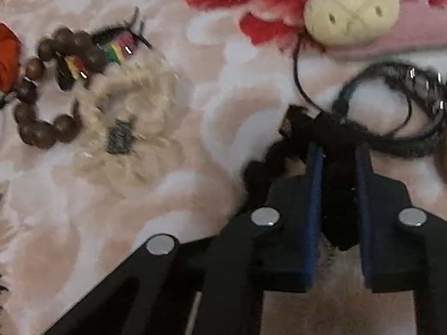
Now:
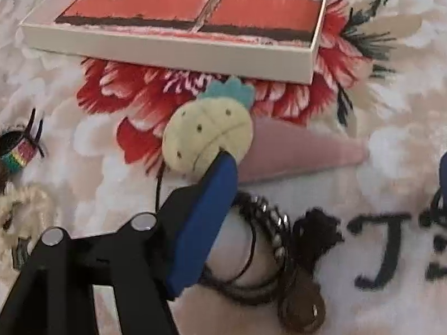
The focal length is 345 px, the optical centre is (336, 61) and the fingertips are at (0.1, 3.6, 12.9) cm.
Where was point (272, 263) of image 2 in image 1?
[427, 119]
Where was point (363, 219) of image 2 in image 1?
out of view
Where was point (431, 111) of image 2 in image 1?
out of view
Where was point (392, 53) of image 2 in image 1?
out of view
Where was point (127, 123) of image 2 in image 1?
[249, 15]
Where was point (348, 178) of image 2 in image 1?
out of view
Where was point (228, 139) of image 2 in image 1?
[383, 2]
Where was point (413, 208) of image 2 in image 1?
out of view
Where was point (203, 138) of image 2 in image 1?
[357, 1]
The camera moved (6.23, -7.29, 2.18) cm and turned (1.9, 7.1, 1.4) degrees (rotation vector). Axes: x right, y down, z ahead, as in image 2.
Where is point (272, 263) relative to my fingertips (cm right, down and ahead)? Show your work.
Same point in image 1: (427, 119)
Lens distortion: too large to triangulate
Estimated depth ≈ 16.5 cm
Right of the camera ≈ -3.5 cm
Down from the camera ≈ 11.2 cm
From the fingertips = (right, down, depth) - fingertips = (-3.5, 11.2, 16.5) - (0.1, 3.6, 12.9) = (-3.6, 7.6, 3.6) cm
Is that point where the fingertips would close? no
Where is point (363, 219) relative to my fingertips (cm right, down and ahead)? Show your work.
Same point in image 1: out of view, so can't triangulate
Estimated depth ≈ 18.9 cm
Right of the camera ≈ 1.6 cm
Down from the camera ≈ 9.4 cm
From the fingertips = (right, down, depth) - fingertips = (1.6, 9.4, 18.9) - (0.1, 3.6, 12.9) = (1.5, 5.8, 6.0) cm
Is that point where the fingertips would close? no
